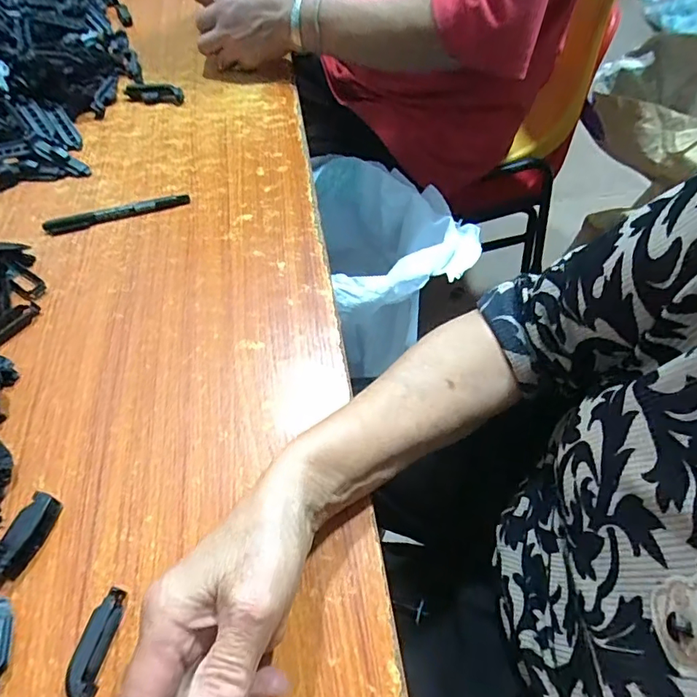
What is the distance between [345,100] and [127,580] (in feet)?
2.488

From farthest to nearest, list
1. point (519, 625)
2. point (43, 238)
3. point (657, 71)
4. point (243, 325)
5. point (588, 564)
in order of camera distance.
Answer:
point (657, 71) > point (43, 238) > point (243, 325) > point (519, 625) > point (588, 564)

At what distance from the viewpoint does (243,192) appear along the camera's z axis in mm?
516

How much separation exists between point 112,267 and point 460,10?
45.6 centimetres

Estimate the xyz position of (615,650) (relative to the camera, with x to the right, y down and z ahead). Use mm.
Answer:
(126, 143, 236)

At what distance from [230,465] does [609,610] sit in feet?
0.775

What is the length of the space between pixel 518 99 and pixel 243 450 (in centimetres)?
67.5

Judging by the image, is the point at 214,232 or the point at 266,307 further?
the point at 214,232

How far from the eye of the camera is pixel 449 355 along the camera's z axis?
0.333 m

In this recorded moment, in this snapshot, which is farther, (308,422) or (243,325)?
(243,325)

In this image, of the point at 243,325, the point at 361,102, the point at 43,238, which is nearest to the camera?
the point at 243,325

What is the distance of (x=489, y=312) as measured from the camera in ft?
1.156

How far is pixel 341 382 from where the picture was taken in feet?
1.246

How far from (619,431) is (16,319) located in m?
0.453

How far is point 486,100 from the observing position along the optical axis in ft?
2.303

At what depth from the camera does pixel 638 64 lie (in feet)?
2.934

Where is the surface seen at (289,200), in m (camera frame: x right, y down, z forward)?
(-0.060, -0.150, 0.506)

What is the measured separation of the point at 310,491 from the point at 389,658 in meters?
0.103

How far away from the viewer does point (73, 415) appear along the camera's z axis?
37.0 cm

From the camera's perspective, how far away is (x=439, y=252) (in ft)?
2.213

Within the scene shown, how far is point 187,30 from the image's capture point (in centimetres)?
72.2

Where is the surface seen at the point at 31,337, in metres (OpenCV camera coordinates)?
(-0.261, -0.009, 0.412)
